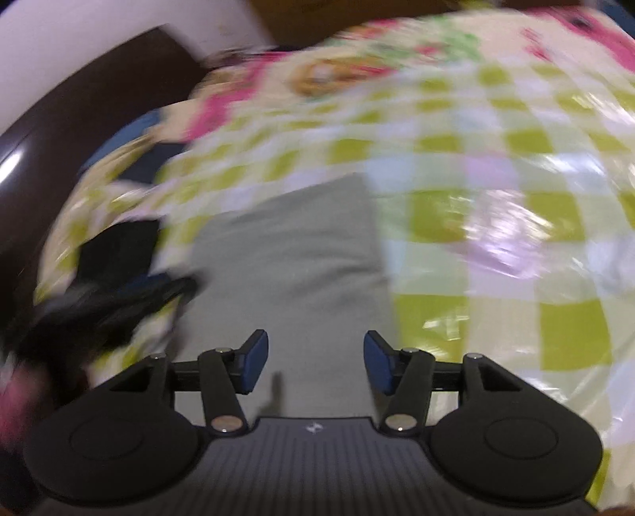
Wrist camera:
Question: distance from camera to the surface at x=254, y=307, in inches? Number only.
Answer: 9.7

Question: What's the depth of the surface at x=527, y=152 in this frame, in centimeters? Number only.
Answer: 24.9

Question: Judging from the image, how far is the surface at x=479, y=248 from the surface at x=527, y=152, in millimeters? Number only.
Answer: 154

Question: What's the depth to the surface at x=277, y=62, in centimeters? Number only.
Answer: 97.9

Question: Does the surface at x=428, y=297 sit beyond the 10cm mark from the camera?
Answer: Yes.

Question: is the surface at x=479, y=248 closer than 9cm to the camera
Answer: No.

